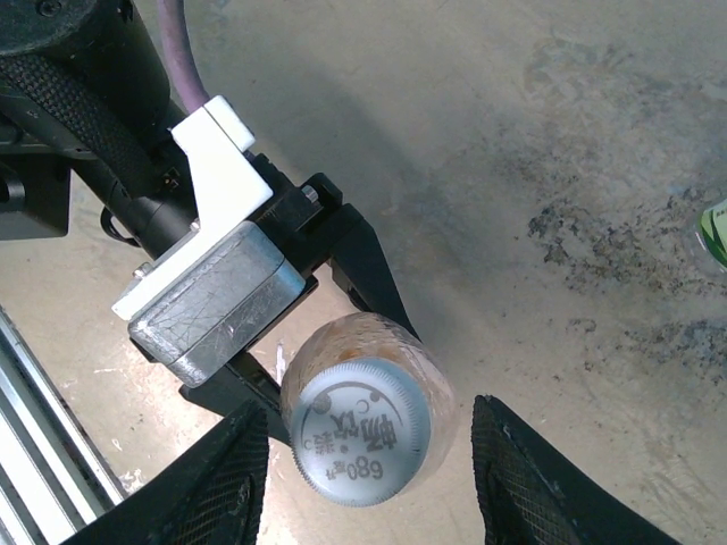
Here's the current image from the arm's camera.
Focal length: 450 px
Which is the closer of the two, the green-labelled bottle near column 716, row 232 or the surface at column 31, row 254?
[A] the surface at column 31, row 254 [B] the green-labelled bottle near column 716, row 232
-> B
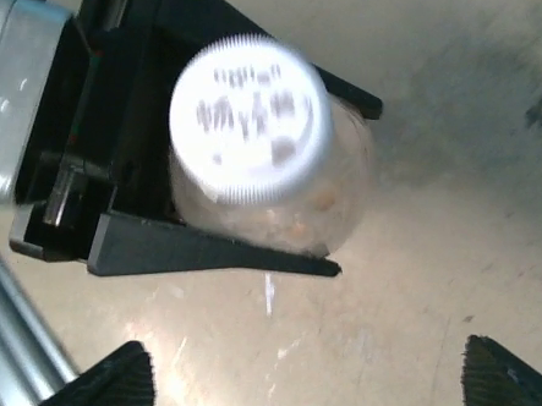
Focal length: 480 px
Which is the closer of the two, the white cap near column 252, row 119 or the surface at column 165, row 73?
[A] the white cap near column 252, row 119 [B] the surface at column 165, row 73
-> A
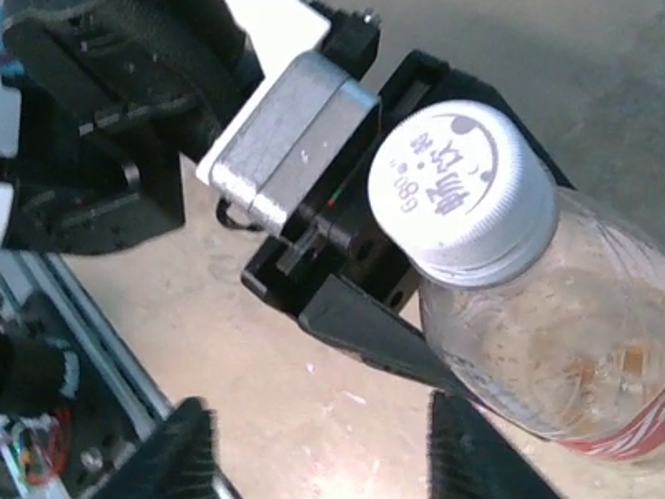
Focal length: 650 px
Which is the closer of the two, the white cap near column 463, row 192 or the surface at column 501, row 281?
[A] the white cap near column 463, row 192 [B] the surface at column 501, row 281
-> A
